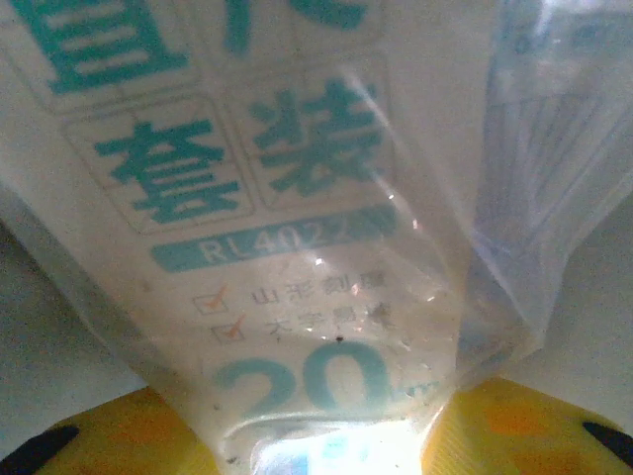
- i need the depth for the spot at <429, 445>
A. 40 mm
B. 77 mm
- B
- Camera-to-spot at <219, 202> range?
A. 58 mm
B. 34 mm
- A
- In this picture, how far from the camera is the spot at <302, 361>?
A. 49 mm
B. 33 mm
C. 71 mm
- C
